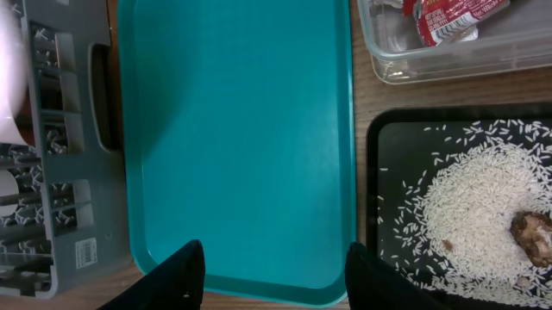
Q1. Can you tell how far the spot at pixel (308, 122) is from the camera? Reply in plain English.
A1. From the lens, the spot at pixel (308, 122) is about 0.307 m away.

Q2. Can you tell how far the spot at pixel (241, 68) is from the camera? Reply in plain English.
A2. From the lens, the spot at pixel (241, 68) is about 0.332 m away.

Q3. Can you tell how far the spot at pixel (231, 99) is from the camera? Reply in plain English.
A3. From the lens, the spot at pixel (231, 99) is about 0.338 m away.

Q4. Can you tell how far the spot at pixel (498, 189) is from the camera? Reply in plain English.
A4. From the lens, the spot at pixel (498, 189) is about 0.247 m away.

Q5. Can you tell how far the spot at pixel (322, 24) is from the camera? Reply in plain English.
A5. From the lens, the spot at pixel (322, 24) is about 0.297 m away.

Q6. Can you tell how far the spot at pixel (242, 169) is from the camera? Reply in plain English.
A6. From the lens, the spot at pixel (242, 169) is about 0.337 m away.

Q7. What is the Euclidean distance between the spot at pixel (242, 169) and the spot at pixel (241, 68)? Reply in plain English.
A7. The direct distance between the spot at pixel (242, 169) and the spot at pixel (241, 68) works out to 0.120 m.

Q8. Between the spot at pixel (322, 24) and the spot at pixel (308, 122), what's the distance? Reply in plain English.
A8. The 3D distance between the spot at pixel (322, 24) and the spot at pixel (308, 122) comes to 0.105 m.

